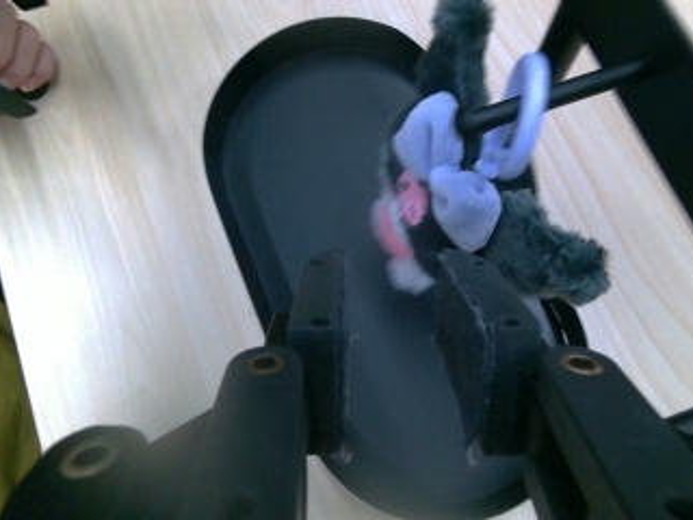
| the black oval tray at pixel (x=252, y=139) z distance from camera | 31 cm |
| the spot at pixel (x=118, y=263) depth value | 30 cm |
| the spot at pixel (x=323, y=421) camera distance | 8 cm |
| the black oval tray at pixel (x=252, y=139) ↔ the spot at pixel (x=118, y=263) distance | 12 cm |
| depth to the spot at pixel (x=377, y=161) | 30 cm |
